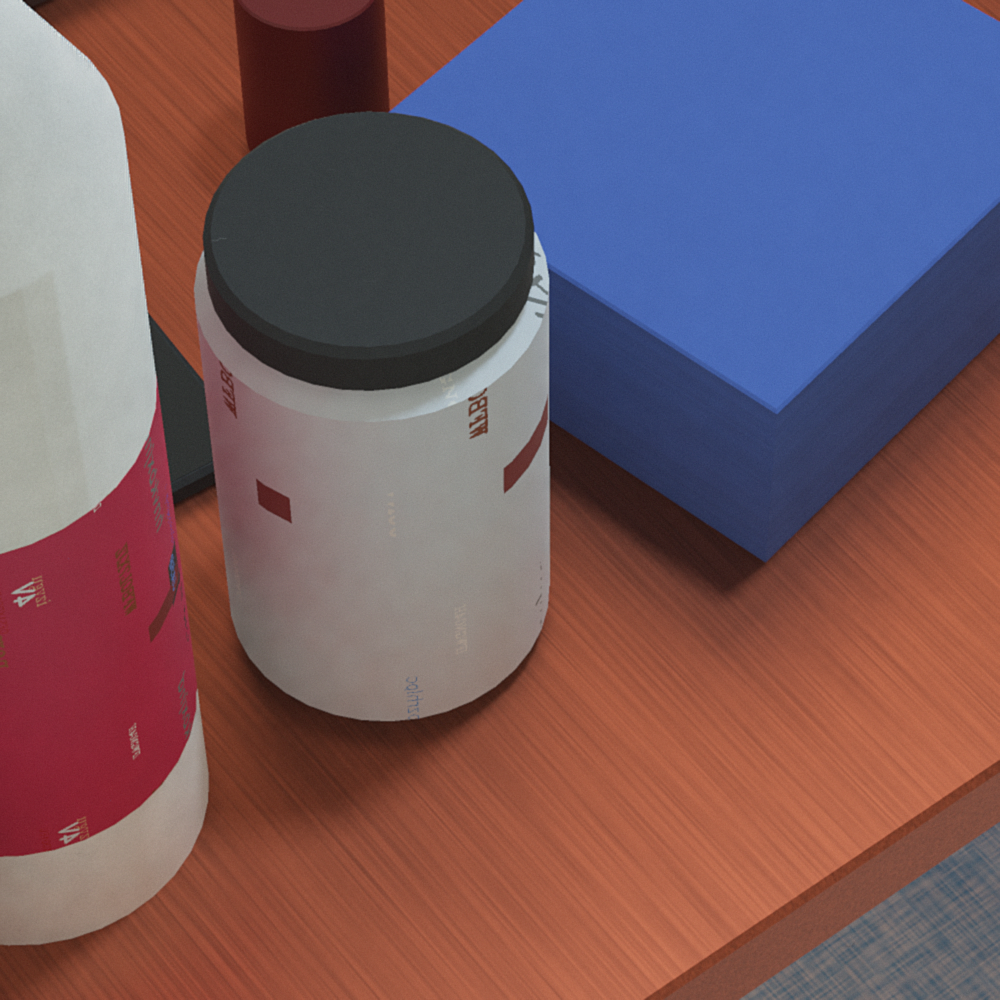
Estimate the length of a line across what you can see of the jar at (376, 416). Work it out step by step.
True size ~ 8.1 cm
Edges: (208, 416), (548, 416)
Size in the image = 548 - 208 = 340 px
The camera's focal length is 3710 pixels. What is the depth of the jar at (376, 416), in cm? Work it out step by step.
Distance from the camera = focal length * true size / size in the image = 3710 * 8.1 / 340 = 88.4 cm
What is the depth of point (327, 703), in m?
0.931
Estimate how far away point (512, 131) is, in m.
0.978
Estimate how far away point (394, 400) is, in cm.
83.8
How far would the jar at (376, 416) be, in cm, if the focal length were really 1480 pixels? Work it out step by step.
Distance from the camera = focal length * true size / size in the image = 1480 * 8.1 / 340 = 35.3 cm
